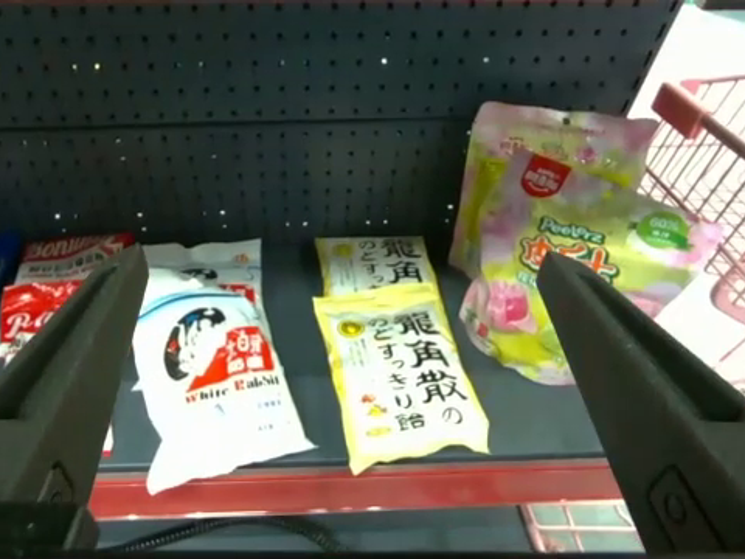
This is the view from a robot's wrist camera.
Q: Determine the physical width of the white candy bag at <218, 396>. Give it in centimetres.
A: Approximately 12.3 centimetres
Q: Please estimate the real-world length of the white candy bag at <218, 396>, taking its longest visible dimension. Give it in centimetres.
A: Approximately 18.5 centimetres
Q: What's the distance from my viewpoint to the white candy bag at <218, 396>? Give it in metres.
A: Approximately 0.423 metres
